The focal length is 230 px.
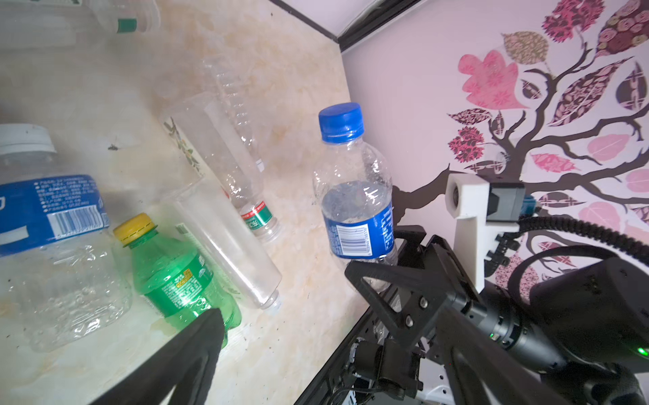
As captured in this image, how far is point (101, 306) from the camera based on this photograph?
0.185 metres

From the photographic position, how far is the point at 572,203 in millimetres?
497

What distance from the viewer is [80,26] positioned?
0.783 feet

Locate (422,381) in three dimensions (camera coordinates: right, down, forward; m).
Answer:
(0.164, 0.310, 0.396)

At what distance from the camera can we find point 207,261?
264 millimetres

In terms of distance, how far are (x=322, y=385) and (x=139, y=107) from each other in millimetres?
514

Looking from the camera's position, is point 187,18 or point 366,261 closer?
point 366,261

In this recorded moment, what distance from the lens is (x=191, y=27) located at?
33.5 cm

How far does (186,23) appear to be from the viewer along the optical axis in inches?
13.00

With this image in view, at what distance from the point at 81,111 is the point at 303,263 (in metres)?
0.359

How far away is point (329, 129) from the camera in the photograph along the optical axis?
14.8cm

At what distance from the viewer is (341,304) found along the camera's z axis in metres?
0.517

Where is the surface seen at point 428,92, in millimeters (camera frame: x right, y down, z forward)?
(279, -260, 628)

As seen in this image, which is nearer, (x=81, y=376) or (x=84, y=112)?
(x=81, y=376)

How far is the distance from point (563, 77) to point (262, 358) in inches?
30.38

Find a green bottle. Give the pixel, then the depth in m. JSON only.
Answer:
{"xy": [176, 274], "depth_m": 0.225}

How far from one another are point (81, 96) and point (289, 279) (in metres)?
0.349

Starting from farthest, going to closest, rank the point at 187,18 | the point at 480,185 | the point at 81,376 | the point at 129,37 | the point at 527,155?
the point at 527,155 → the point at 187,18 → the point at 129,37 → the point at 81,376 → the point at 480,185
